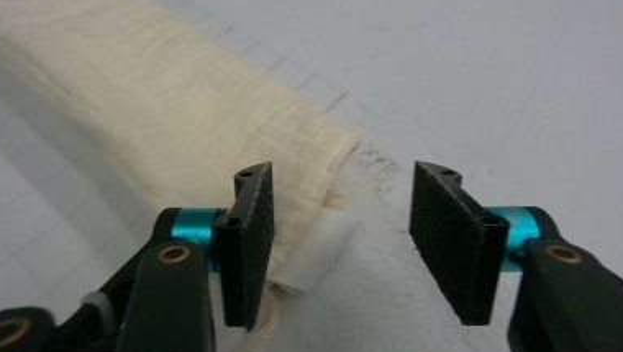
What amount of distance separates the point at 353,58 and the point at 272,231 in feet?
0.413

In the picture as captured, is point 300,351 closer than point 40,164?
Yes

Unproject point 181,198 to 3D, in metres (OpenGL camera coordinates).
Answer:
(-0.042, -0.007, -0.113)

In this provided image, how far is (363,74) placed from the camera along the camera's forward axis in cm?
18.8

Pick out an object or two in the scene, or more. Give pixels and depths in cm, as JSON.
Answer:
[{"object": "small white tag", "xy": [315, 256], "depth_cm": 12.7}]

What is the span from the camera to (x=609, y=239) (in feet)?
0.472

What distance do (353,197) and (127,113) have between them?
0.096m

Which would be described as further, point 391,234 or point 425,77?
point 425,77

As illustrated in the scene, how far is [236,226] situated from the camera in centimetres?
6.9

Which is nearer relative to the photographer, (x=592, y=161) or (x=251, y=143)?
(x=251, y=143)

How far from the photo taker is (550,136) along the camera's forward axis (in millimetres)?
175

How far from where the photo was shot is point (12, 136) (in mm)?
144

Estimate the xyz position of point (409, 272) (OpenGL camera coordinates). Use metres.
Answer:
(0.035, -0.035, -0.128)

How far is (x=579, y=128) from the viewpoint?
0.181m

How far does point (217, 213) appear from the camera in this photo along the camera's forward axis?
76 millimetres

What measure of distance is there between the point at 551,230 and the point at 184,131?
0.404ft

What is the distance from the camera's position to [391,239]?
0.135 m
